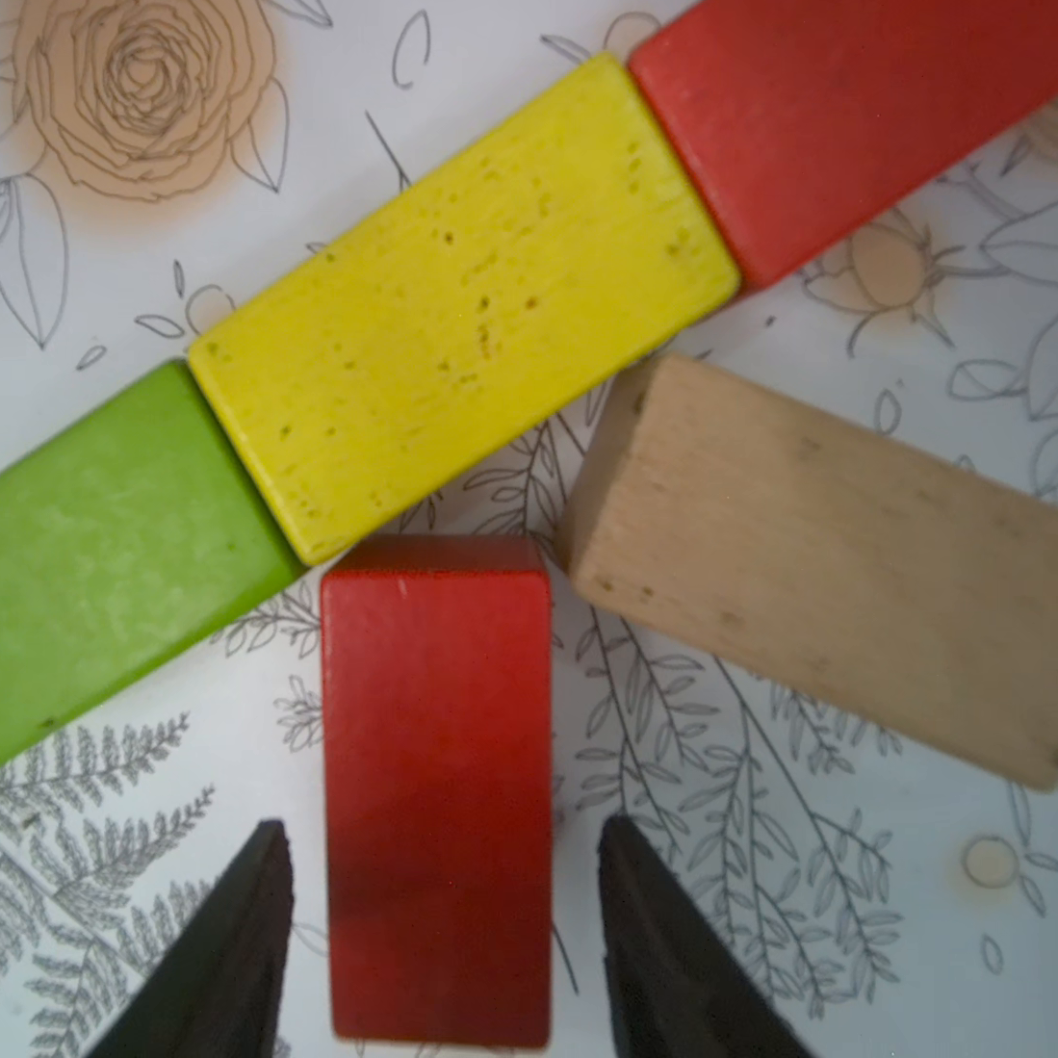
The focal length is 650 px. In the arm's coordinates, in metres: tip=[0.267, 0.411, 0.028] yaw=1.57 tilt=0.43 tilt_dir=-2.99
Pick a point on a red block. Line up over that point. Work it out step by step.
Red block: pixel (438, 704)
Spot straight below the gripper: (439, 853)
Gap right in the picture ≈ 0.001 m
Gap up in the picture ≈ 0.026 m
Picture right, in the arm's axes = (cos(yaw), sin(yaw)) = (cos(1.57), sin(1.57)) = (0.001, 1.000)
Picture up, in the arm's axes = (-sin(yaw), cos(yaw)) = (-1.000, 0.001)
Move = gap right × picture right + gap up × picture up = 0.001 × (0.001, 1.000) + 0.026 × (-1.000, 0.001) = (-0.026, 0.001) m
New position = tip + move = (0.267, 0.411) + (-0.026, 0.001) = (0.241, 0.412) m
Distance to move = √((-0.026)² + 0.001²) = 0.026 m
Lined up before moving (within 0.02 m)? 0.026 ≥ 0.02, so no
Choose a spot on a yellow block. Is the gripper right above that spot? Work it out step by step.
Yellow block: pixel (462, 304)
Spot straight below the gripper: (439, 853)
Gap right in the picture ≈ 0.004 m
Gap up in the picture ≈ 0.072 m
Picture right, in the arm's axes = (cos(yaw), sin(yaw)) = (cos(1.57), sin(1.57)) = (0.001, 1.000)
Picture up, in the arm's axes = (-sin(yaw), cos(yaw)) = (-1.000, 0.001)
Move = gap right × picture right + gap up × picture up = 0.004 × (0.001, 1.000) + 0.072 × (-1.000, 0.001) = (-0.072, 0.004) m
New position = tip + move = (0.267, 0.411) + (-0.072, 0.004) = (0.195, 0.415) m
Distance to move = √((-0.072)² + 0.004²) = 0.072 m
Lined up (within 0.02 m)? 0.072 ≥ 0.02, so no
